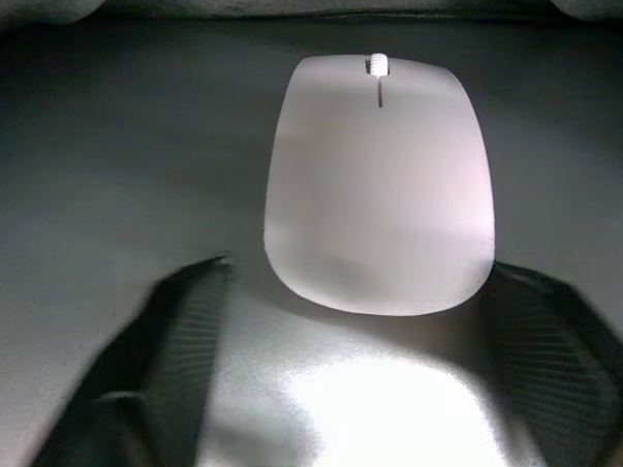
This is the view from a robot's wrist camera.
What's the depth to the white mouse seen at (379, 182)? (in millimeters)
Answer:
The camera is separated from the white mouse seen at (379, 182) by 99 mm.
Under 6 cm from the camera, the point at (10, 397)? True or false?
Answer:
false
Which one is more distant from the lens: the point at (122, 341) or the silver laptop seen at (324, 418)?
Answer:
Depth comparison of the point at (122, 341) and the silver laptop seen at (324, 418): the farther is the silver laptop seen at (324, 418).
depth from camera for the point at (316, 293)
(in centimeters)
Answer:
The point at (316, 293) appears at a camera distance of 8.9 cm.
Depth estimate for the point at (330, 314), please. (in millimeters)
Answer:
The point at (330, 314) is at a depth of 99 mm.
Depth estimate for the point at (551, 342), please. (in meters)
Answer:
From where the picture was taken, the point at (551, 342) is about 0.071 m away.
